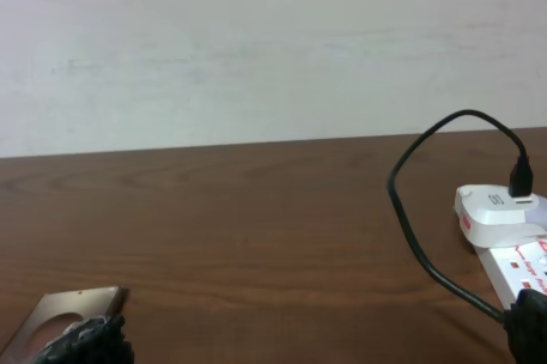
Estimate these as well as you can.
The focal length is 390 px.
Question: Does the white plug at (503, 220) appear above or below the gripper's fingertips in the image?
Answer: above

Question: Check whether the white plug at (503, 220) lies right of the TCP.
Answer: yes

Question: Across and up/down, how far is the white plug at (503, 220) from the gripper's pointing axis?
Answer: 0.161 m to the right / 0.077 m down

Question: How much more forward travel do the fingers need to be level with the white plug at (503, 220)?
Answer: 0.205 m

